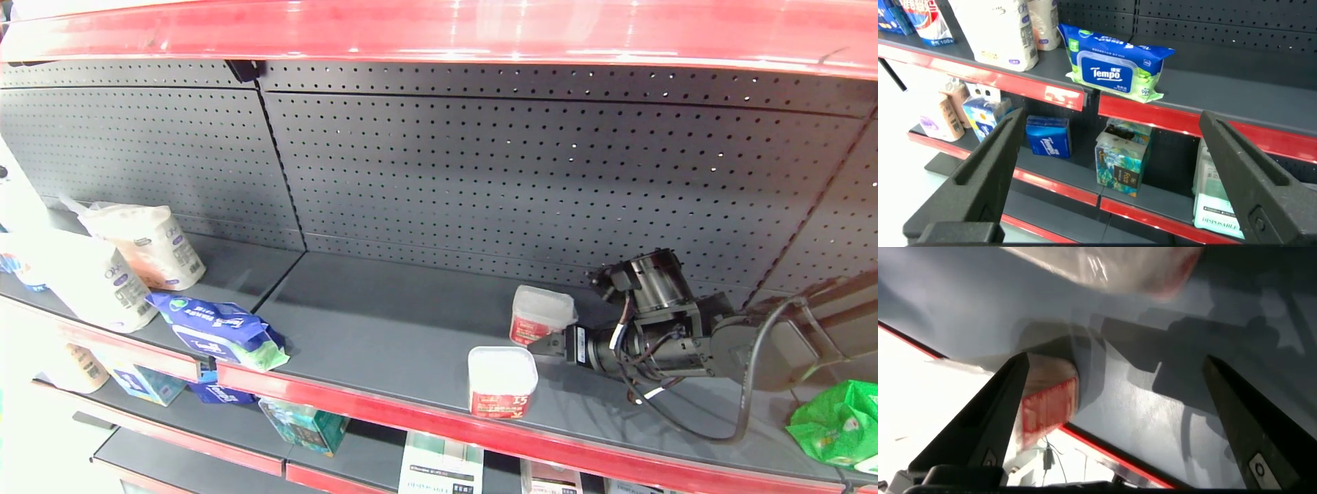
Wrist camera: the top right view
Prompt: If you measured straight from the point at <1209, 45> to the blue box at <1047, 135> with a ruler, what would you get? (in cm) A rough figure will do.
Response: 49 cm

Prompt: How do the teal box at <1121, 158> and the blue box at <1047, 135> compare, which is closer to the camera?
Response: The teal box

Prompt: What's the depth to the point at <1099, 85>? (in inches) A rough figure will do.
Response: 16 in

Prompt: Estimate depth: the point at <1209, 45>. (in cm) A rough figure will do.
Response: 55 cm

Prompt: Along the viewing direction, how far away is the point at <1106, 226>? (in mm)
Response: 827 mm

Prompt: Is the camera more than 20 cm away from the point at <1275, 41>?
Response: Yes

